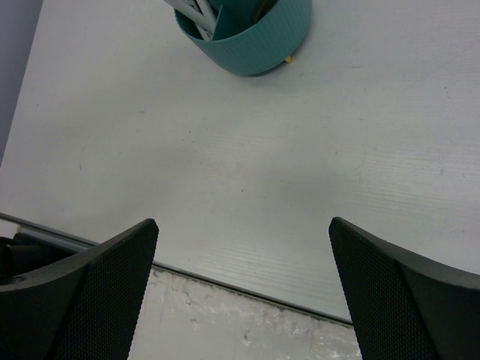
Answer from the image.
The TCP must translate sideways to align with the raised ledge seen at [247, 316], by 4mm right.
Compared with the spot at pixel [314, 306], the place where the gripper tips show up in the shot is higher.
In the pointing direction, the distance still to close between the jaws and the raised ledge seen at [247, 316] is 17mm.
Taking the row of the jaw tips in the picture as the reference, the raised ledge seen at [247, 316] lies below it.
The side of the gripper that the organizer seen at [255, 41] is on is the right.
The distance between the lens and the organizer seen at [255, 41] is 307mm.
